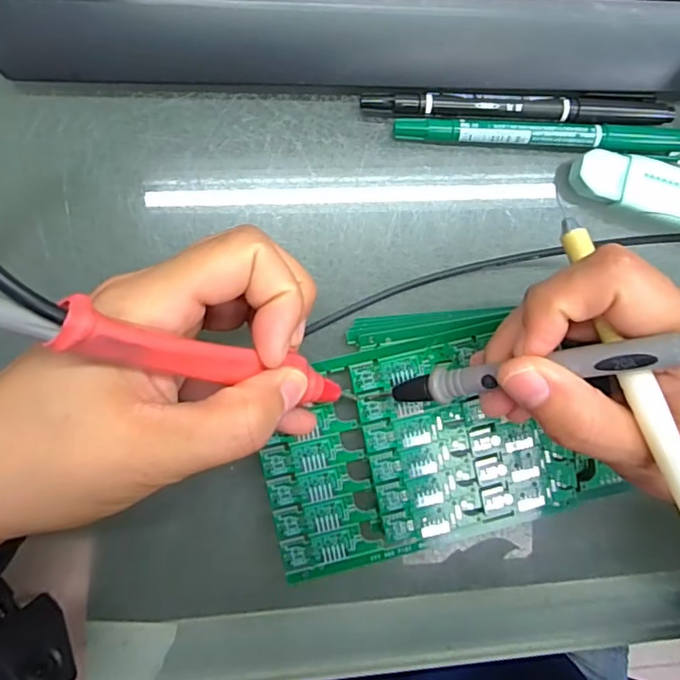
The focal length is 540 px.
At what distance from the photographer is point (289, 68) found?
0.698 ft

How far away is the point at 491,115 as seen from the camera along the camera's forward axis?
8.93 inches

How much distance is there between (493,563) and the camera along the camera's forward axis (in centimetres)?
25.5

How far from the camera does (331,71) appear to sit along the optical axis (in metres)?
0.216

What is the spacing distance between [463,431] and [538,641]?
112 mm

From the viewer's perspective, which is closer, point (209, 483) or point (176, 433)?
point (176, 433)

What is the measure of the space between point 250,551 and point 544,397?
0.487 ft

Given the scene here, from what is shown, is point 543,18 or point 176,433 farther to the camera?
point 543,18

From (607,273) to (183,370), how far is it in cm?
12.7

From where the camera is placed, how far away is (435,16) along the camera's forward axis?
20.7 cm

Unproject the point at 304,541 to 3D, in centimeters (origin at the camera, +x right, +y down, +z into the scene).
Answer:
(-1.4, 8.3, 23.5)

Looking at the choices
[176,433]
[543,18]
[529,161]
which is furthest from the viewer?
[529,161]

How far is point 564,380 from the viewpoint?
0.169m

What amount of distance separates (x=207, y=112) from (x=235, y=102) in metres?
0.013

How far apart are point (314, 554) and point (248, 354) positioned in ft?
0.349

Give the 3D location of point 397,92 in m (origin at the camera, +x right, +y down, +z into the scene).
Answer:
(0.025, -0.106, 0.222)

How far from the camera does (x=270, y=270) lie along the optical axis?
0.170m

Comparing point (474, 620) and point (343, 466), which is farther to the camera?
point (474, 620)

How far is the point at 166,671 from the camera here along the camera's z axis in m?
0.250

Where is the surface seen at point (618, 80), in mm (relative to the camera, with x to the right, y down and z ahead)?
(125, -117, 229)

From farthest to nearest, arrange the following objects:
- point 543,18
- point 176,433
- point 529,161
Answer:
point 529,161
point 543,18
point 176,433

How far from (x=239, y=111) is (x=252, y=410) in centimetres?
13.3

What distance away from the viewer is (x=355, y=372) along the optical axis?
22.8cm
